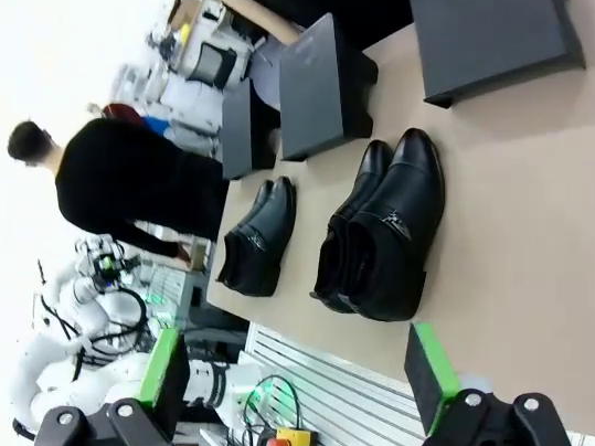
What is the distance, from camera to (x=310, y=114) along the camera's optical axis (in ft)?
2.431

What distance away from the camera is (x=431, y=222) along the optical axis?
0.502m

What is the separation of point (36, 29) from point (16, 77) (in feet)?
2.125

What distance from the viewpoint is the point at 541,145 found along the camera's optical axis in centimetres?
39.7

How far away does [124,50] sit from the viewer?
14.518 feet

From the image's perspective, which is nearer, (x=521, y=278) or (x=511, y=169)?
(x=521, y=278)

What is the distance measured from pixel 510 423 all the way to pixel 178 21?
4.715m

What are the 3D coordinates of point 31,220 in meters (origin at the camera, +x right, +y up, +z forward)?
(-3.068, 0.039, 3.900)

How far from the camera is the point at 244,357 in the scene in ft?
3.903

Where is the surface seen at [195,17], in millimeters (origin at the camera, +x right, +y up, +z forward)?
(-1111, 2297, 3938)

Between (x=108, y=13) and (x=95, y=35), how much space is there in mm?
323

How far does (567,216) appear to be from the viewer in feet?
1.155

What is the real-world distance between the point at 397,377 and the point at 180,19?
14.779 feet

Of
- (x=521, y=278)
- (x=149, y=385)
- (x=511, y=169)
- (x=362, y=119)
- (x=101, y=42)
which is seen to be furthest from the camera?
(x=101, y=42)

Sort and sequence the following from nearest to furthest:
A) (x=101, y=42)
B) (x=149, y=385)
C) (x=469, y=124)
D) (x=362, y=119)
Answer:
(x=149, y=385) < (x=469, y=124) < (x=362, y=119) < (x=101, y=42)

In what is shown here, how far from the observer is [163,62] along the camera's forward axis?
15.132ft

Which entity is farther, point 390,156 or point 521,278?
point 390,156

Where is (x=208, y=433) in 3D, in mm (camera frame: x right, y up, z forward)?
(-287, -686, 1154)

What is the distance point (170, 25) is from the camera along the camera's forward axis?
13.125 feet

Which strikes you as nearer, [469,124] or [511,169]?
[511,169]

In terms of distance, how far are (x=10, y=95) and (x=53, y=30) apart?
0.949 meters

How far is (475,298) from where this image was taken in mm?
433

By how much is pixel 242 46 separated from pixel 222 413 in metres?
4.235
